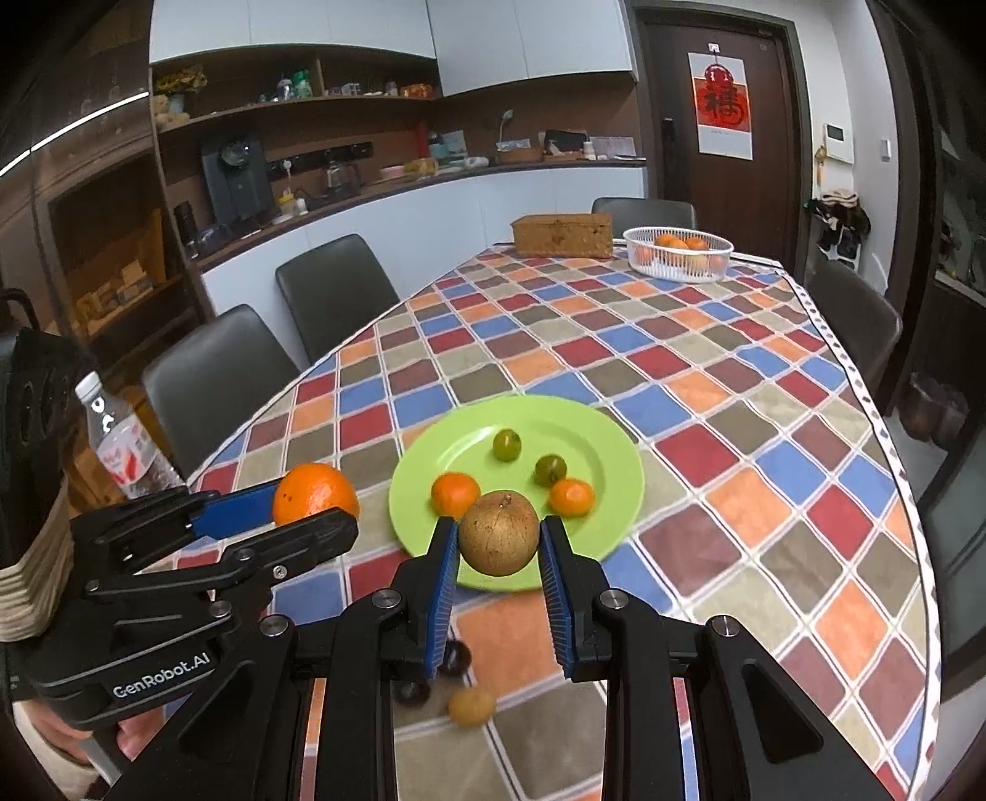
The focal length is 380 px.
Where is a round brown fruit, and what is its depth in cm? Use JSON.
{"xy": [501, 527], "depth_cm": 10.8}
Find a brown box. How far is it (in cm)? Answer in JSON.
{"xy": [539, 235], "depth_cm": 88.1}
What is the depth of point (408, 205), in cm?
136.4
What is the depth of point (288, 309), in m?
0.99
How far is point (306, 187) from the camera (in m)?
1.28
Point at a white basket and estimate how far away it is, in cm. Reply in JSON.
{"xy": [652, 260], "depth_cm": 69.4}
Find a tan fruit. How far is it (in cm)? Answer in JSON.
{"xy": [470, 707], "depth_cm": 17.4}
